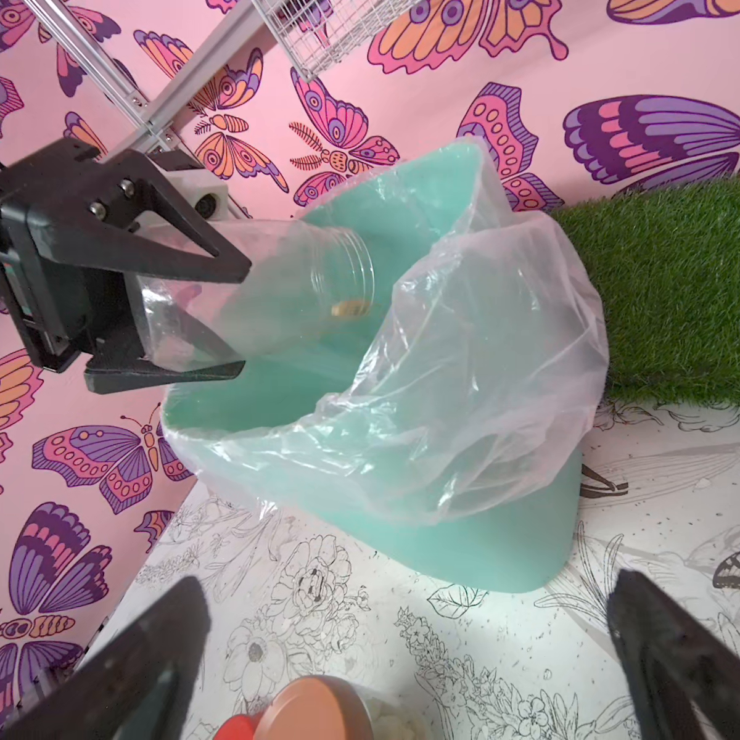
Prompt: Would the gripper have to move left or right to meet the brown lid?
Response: left

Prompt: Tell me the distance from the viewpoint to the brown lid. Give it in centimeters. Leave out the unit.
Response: 25.2

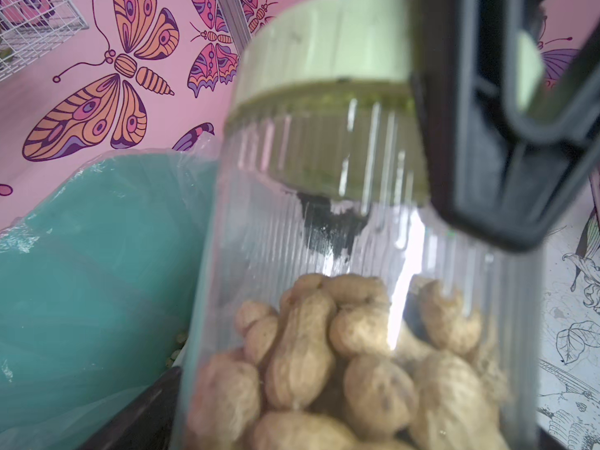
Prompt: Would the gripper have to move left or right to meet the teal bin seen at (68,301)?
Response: left

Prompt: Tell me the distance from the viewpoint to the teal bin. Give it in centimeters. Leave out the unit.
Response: 24.6

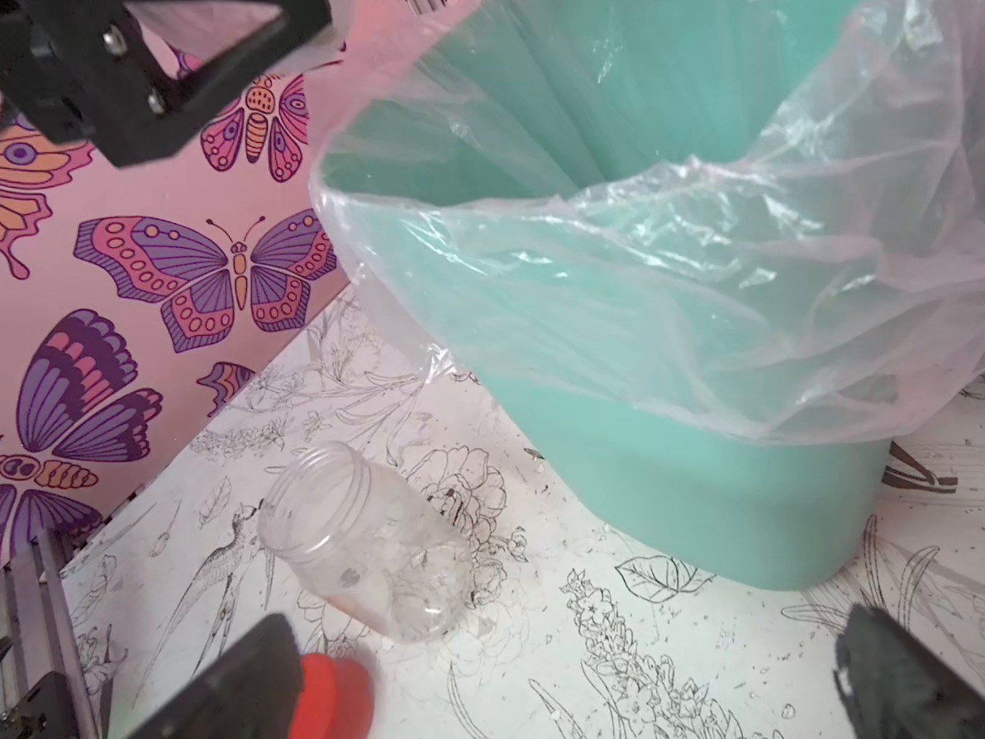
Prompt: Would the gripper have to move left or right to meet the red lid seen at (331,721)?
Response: left

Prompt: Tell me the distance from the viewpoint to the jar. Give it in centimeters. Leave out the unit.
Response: 30.1

